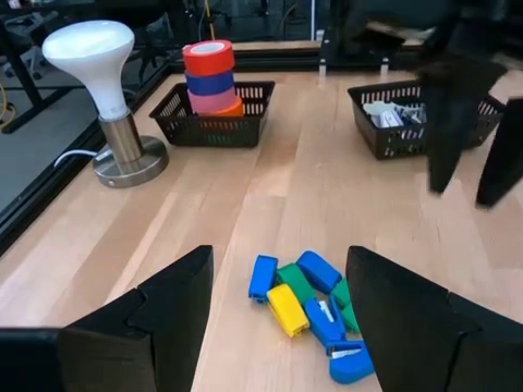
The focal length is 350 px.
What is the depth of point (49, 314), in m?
0.31
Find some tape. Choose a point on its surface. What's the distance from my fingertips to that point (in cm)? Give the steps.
Where the fingertips would meet: pixel (278, 261), depth ≈ 11.0 cm
Tape: pixel (207, 54), depth ≈ 41.9 cm
Ahead = object depth − fingertip depth = 41.9 − 11.0 = 30.9 cm
Right of the fingertips ≈ -5.6 cm
Down from the fingertips ≈ -19.2 cm
Distance = √(ahead² + right² + down²) = √(30.9² + (-5.6)² + (-19.2)²) = 36.8 cm
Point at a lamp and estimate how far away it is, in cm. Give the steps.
Position in the image: (86, 48)
Edge pixels: (78, 23), (148, 180)
Apparent span = √((148 − 78)² + (180 − 23)²) = 172 px
True span ≈ 18.8 cm
Depth = focal length × true span / apparent span = 350 × 18.8 / 172 = 38.3 cm
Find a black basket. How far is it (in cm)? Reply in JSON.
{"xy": [191, 130], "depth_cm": 47.7}
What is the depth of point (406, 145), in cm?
41.2
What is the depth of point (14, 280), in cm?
34.6
